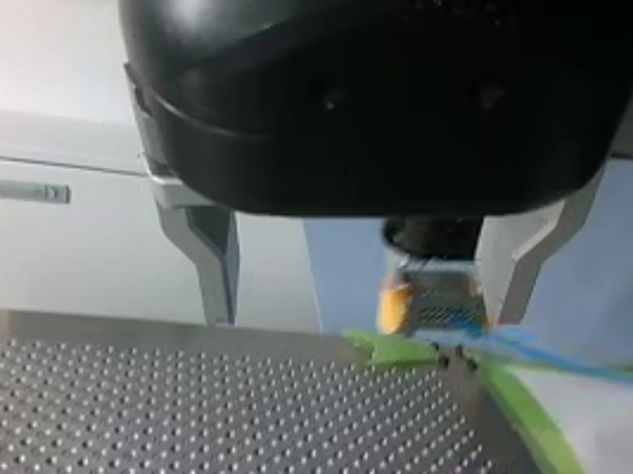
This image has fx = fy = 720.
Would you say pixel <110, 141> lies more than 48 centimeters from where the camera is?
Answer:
yes
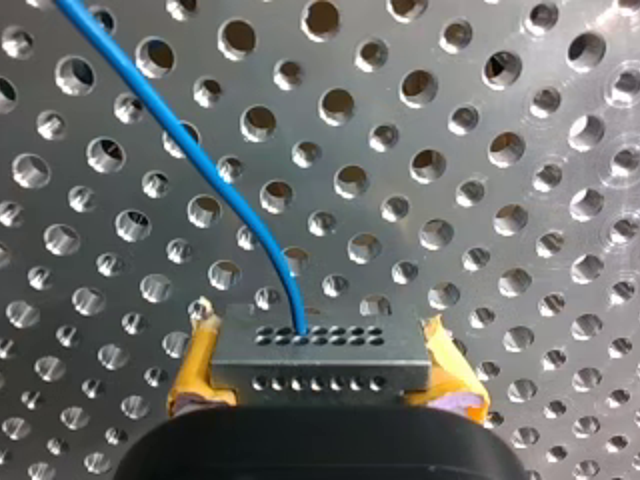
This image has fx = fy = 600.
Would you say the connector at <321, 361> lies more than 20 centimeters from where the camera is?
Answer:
no
